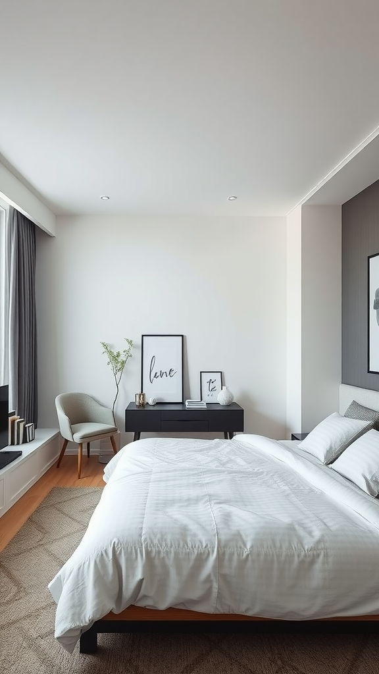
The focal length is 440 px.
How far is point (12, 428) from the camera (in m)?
4.039
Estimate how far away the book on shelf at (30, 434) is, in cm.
421.1
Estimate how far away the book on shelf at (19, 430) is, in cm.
408.6
